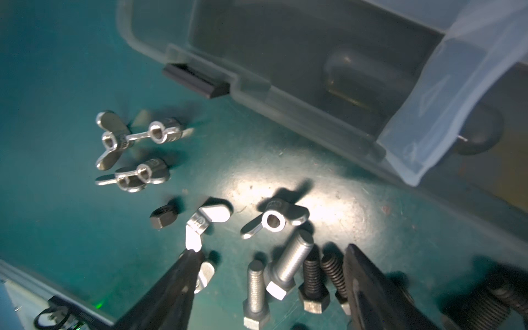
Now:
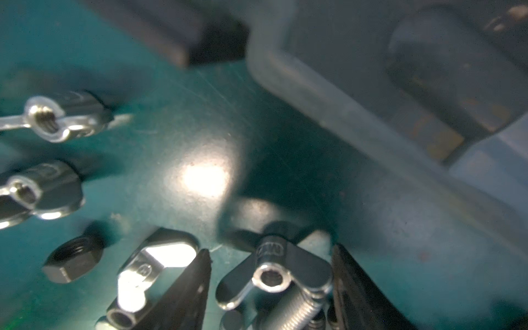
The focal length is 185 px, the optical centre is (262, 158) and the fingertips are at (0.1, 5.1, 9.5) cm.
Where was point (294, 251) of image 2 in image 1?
[289, 205]
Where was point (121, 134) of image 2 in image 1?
[188, 139]
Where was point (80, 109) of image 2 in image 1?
[171, 125]
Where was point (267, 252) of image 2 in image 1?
[270, 205]
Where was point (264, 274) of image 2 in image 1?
[269, 218]
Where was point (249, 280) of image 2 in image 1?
[260, 223]
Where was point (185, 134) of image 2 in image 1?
[220, 135]
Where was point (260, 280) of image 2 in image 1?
[266, 223]
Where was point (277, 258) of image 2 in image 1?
[276, 208]
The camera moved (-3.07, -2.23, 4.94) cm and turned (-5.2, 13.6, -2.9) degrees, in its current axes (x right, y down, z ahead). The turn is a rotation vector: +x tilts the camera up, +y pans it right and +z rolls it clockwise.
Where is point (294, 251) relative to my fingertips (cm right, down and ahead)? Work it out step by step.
In image 1: (289, 205)
Lens distortion: small
With the camera's turn undone = (289, 205) rotated by (5.2, -13.6, 2.9) degrees = (243, 187)
Parallax in y = 187 − 251 = -64 px
Pixels from centre = 187 − 158 = 29 px
Depth = (focal length × move down − pixels from centre × move ahead) / parallax = (185 × (-2.23) − 29 × 4.94) / (-64) = (-412.55 − 143.26) / (-64) = -555.81 / (-64) = 8.7 cm
Right of the camera ≈ 1.5 cm
Down from the camera ≈ 4.1 cm
From the fingertips = (right, down, depth) − fingertips = (1.5, 4.1, 8.7) − (0.1, 5.1, 9.5) = (1.4, -1.0, -0.8) cm
Between the fingers? maybe
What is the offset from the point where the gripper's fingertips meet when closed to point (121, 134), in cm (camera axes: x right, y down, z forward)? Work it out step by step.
In image 1: (188, 139)
Lens distortion: small
With the camera's turn undone = (188, 139) rotated by (5.2, -13.6, 2.9) degrees = (131, 112)
Parallax in y = 112 − 134 = -22 px
Pixels from centre = 112 − 158 = -46 px
Depth = (focal length × move down − pixels from centre × move ahead) / parallax = (185 × (-2.23) − (-46) × 4.94) / (-22) = (-412.55 − (-227.24)) / (-22) = -185.31 / (-22) = 8.4 cm
Right of the camera = (x − centre x) × depth / focal length = (121 − 262) × 8.4 / 185 = -6.4 cm
Down from the camera = (y − centre y) × depth / focal length = (134 − 158) × 8.4 / 185 = -1.1 cm
From the fingertips = (right, down, depth) − fingertips = (-6.4, -1.1, 8.4) − (0.1, 5.1, 9.5) = (-6.5, -6.2, -1.1) cm
Between the fingers? no
